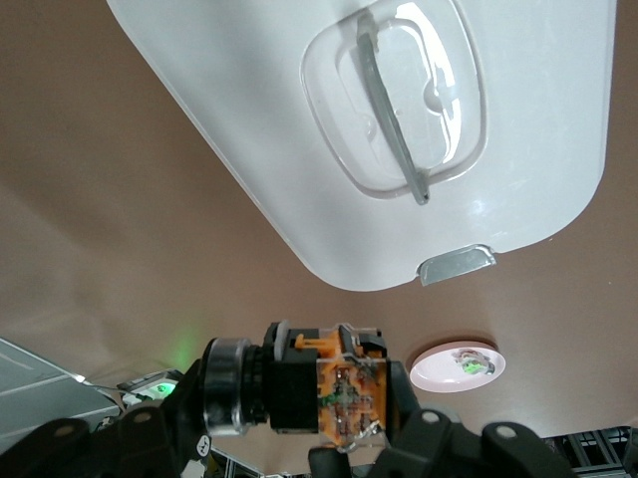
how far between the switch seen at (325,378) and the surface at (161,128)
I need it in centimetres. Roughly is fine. About 36 centimetres, straight-line.
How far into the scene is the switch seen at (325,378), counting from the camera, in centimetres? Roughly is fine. It's about 13 centimetres away.
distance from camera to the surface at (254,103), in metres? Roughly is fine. Close to 0.23 metres.
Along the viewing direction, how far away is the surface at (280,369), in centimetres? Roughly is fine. Roughly 13 centimetres from the viewpoint.
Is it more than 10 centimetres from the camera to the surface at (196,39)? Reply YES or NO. YES.
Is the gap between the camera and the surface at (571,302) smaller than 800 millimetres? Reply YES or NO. YES.
